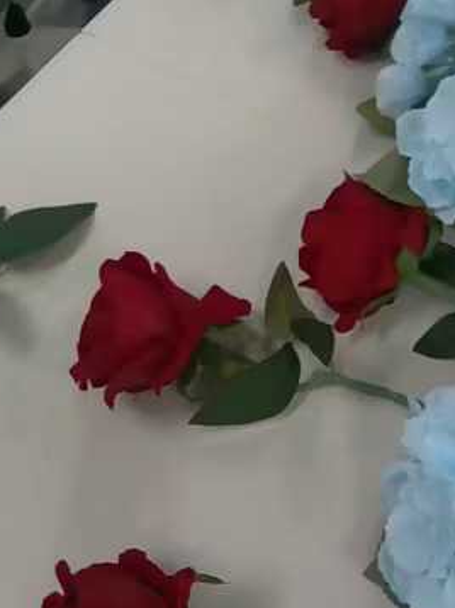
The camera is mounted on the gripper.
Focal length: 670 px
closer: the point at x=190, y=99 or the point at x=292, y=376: the point at x=292, y=376
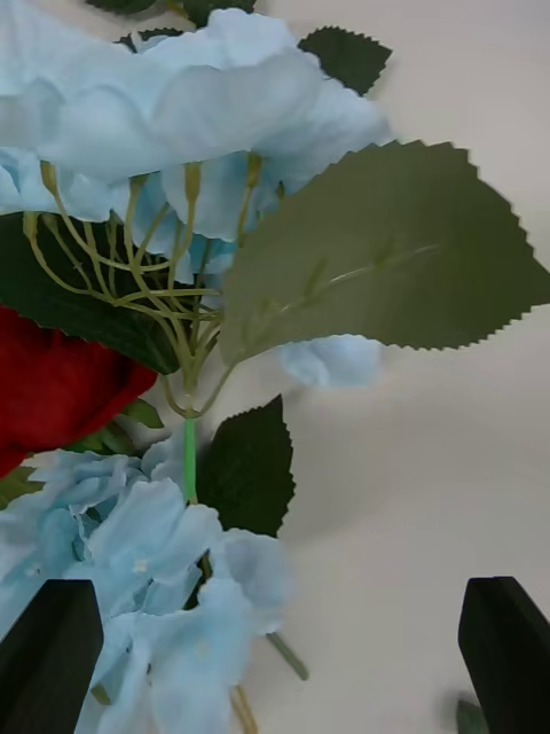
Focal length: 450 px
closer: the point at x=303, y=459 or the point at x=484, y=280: the point at x=484, y=280
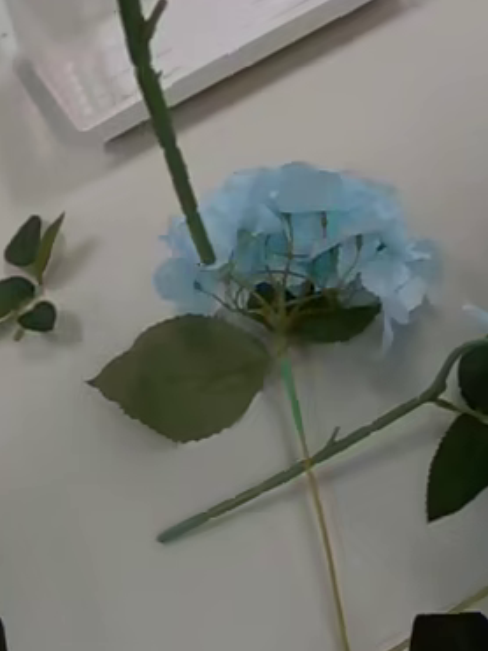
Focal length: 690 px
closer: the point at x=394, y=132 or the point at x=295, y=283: the point at x=295, y=283
